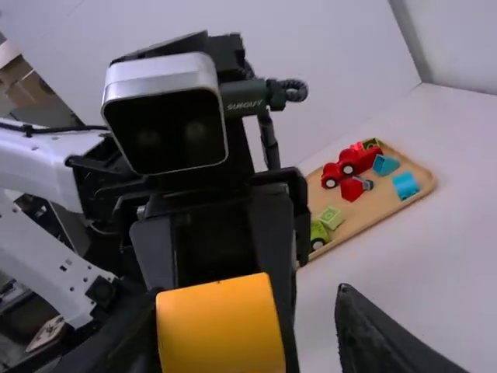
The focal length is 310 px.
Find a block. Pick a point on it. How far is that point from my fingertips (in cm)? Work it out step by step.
Where the fingertips would meet: pixel (251, 301), depth ≈ 9.5 cm
Block: pixel (222, 326), depth ≈ 7.8 cm
Forward = object depth − fingertip depth = 7.8 − 9.5 = -1.7 cm
Right of the fingertips ≈ -0.8 cm
Down from the fingertips ≈ 0.0 cm
Straight-line distance = √(forward² + right² + down²) = √((-1.7)² + (-0.8)² + 0.0²) = 1.9 cm
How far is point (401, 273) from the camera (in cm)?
40.0
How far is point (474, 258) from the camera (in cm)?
35.8
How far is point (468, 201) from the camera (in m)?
0.423
